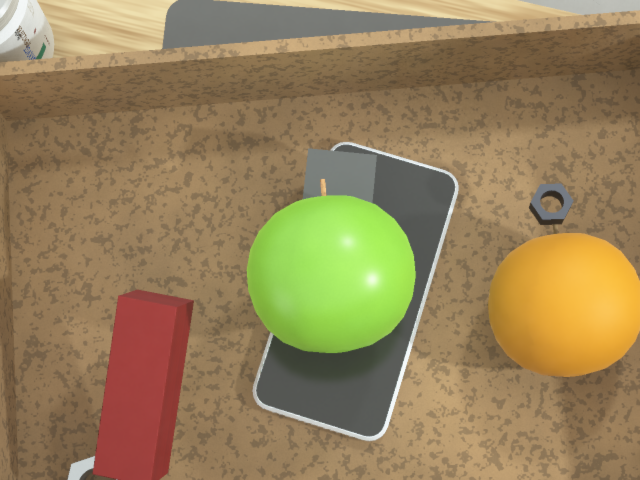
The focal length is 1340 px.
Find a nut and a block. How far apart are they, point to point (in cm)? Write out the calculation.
Nut: at (553, 192), depth ≈ 70.1 cm
Block: at (142, 386), depth ≈ 66.3 cm
Offset across the image ≈ 23.1 cm
Depth offset = 70.1 - 66.3 = 3.8 cm
Straight-line distance = sqrt(offset across the image^2 + depth offset^2) = sqrt(23.1^2 + 3.8^2) = 23.4 cm
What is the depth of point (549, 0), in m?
1.731
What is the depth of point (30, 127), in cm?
76.0
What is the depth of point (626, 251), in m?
0.742
